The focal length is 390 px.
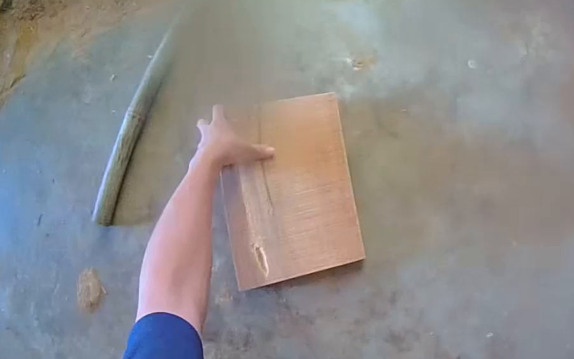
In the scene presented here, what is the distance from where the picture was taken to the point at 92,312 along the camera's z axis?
0.679 m

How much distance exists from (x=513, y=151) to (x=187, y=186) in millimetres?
580

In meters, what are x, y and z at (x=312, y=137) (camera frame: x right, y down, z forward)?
(0.041, -0.069, 0.655)

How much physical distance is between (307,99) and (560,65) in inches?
21.68

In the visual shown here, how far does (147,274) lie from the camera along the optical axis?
35.4 cm

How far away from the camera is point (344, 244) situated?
61.0cm

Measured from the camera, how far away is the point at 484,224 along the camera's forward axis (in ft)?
2.084

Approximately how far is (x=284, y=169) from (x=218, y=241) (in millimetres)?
172

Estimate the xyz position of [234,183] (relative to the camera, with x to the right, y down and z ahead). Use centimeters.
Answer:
(-8.8, 0.6, 64.9)

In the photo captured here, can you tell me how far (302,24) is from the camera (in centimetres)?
74.4

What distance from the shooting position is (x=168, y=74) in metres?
0.757

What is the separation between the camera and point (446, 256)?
63.3 cm

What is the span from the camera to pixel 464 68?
2.260 feet

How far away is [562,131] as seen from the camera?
0.653m

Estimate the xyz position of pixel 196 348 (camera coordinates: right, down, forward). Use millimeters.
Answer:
(-84, 136, 306)

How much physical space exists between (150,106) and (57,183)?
0.897ft
